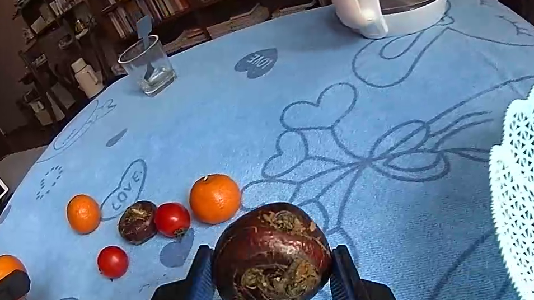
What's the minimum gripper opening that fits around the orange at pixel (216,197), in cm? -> I'd say 3.9 centimeters.
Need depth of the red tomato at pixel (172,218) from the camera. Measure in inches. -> That's 10.3 inches.
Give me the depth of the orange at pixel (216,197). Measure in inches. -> Around 9.9 inches.
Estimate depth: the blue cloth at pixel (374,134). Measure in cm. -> 26.6 centimeters or so.
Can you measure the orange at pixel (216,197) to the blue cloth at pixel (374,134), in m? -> About 0.133 meters.
